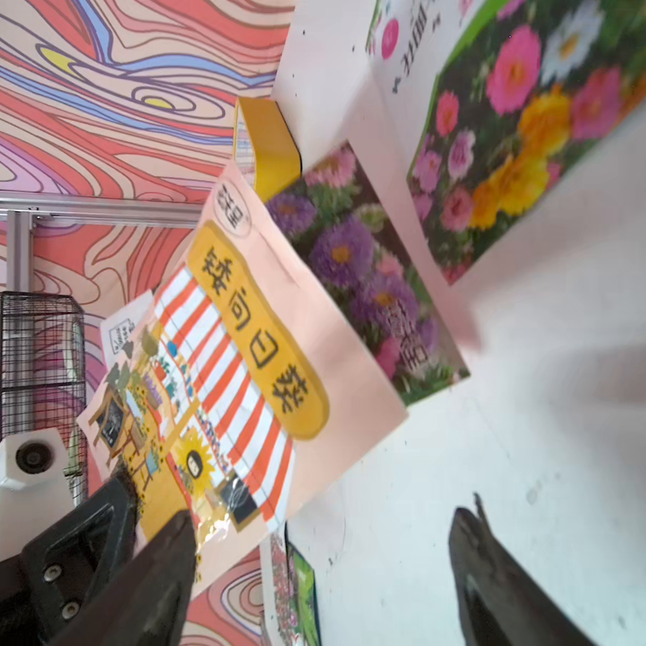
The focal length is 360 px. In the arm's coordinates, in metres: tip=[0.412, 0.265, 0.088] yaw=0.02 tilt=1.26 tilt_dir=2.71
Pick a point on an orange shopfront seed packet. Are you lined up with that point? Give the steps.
Orange shopfront seed packet: at (227, 358)
Going straight down, the gripper lands at: (539, 486)
Gap right in the picture ≈ -0.061 m
Gap up in the picture ≈ 0.036 m
Picture right, in the arm's axes = (cos(yaw), sin(yaw)) = (cos(0.02), sin(0.02)) = (1.000, 0.020)
Picture up, in the arm's axes = (-sin(yaw), cos(yaw)) = (-0.020, 1.000)
Move = gap right × picture right + gap up × picture up = -0.061 × (1.000, 0.020) + 0.036 × (-0.020, 1.000) = (-0.062, 0.035) m
Goal = tip + move = (0.412, 0.265) + (-0.062, 0.035) = (0.350, 0.300) m
Distance to move = √((-0.062)² + 0.035²) = 0.071 m
Lined up (within 0.02 m)? 0.071 ≥ 0.02, so no
